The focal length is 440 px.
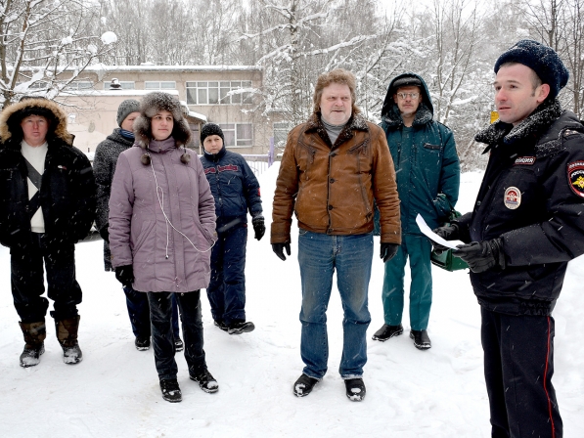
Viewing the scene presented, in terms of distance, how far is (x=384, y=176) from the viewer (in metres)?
2.99

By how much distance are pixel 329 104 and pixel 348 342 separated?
168 centimetres

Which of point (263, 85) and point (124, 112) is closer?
point (124, 112)

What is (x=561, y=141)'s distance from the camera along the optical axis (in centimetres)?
178

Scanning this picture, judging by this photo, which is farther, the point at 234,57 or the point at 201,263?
the point at 234,57

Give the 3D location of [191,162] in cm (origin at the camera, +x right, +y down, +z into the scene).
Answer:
(-71, -40, 311)

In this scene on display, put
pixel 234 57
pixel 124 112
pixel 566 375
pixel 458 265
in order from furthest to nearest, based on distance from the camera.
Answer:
pixel 234 57 > pixel 124 112 > pixel 566 375 > pixel 458 265

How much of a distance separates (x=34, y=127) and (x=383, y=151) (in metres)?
2.64

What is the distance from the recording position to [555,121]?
1.86 meters

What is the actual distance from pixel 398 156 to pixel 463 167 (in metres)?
16.2

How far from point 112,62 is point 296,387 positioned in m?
36.2

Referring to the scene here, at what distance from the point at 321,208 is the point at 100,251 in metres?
5.72

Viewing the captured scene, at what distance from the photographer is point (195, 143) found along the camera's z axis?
24985mm

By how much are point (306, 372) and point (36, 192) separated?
247cm

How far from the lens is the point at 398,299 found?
12.9 ft

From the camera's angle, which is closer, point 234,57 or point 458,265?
point 458,265

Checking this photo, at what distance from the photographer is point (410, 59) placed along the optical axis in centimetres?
1848

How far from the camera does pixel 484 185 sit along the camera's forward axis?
2144 mm

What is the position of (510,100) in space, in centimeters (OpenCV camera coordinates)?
(97, -53, 196)

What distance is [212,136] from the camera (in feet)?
13.4

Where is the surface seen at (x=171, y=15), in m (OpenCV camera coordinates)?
(-10.38, -17.60, 37.91)

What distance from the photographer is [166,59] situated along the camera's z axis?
3772cm

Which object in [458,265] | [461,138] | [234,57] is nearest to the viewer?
[458,265]
